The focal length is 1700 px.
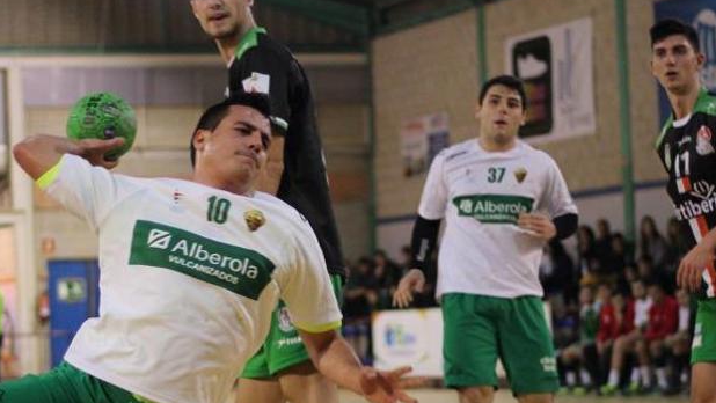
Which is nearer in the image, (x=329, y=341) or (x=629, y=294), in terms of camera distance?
(x=329, y=341)

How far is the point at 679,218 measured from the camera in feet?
26.4

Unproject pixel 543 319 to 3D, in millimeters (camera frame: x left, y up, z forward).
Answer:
(-992, -628, 9112)

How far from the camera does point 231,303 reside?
518 centimetres

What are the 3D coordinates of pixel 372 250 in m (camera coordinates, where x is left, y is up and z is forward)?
(-0.28, -0.94, 32.37)

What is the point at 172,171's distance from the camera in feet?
103

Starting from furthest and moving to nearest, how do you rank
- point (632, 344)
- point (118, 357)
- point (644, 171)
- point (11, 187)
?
point (11, 187)
point (644, 171)
point (632, 344)
point (118, 357)

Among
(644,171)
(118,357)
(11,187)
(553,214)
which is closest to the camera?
(118,357)

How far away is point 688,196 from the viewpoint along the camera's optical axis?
25.6 feet

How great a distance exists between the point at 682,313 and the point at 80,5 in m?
14.8

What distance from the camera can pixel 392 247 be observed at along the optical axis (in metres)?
31.7

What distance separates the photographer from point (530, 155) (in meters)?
9.17

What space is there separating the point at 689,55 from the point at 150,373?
3646mm

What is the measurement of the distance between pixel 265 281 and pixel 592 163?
71.2 feet

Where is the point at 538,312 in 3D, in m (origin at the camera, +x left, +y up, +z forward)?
(-0.96, -0.59, 9.06)

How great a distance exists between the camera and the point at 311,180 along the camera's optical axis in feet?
22.0

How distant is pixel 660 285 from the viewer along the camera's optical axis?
68.9 ft

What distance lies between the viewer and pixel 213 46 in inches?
1254

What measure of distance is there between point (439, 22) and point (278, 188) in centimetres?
2399

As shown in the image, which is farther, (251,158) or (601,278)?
(601,278)

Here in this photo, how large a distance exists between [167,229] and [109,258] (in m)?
0.21

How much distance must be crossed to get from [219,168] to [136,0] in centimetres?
2668

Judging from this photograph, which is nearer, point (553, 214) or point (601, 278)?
point (553, 214)
